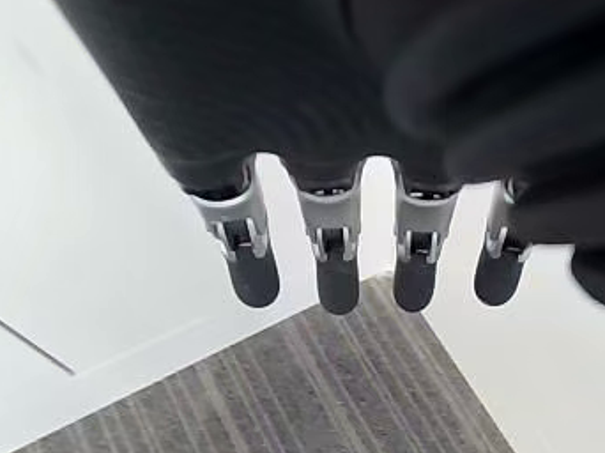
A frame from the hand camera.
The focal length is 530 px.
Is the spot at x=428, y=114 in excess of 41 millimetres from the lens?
yes
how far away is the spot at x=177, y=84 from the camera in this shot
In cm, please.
approx. 8.1 centimetres
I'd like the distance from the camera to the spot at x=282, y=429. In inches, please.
approx. 23.5 inches
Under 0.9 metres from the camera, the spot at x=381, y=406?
yes
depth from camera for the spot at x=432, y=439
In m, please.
approx. 0.562 metres
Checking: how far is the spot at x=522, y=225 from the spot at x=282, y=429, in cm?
approx. 56.5 centimetres
